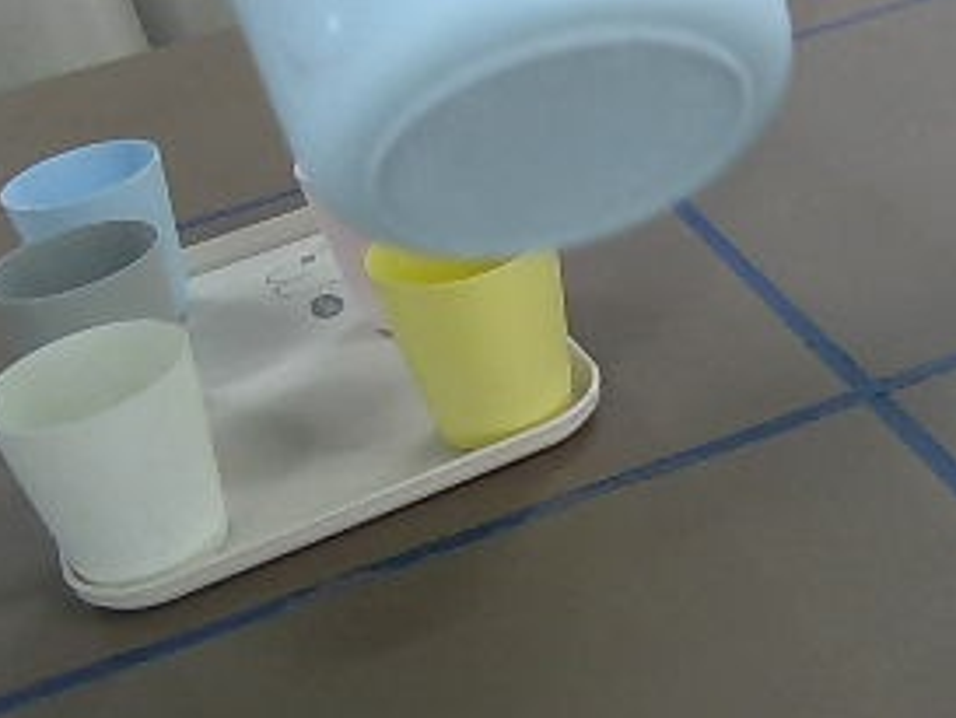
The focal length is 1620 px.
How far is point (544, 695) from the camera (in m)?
0.515
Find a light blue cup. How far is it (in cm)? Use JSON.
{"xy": [103, 180], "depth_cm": 79.8}
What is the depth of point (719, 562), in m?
0.558
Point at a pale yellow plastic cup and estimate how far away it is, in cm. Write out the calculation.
Pixel: (478, 320)
Edges: (402, 349), (565, 332)
Size in the image = sqrt((565 - 402)^2 + (349 - 332)^2) = 164 px
Physical size: about 6.4 cm
Distance = focal length * physical size / size in the image = 1620 * 6.4 / 164 = 63.2 cm
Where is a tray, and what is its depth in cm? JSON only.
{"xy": [327, 443], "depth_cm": 68.0}
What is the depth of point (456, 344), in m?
0.615
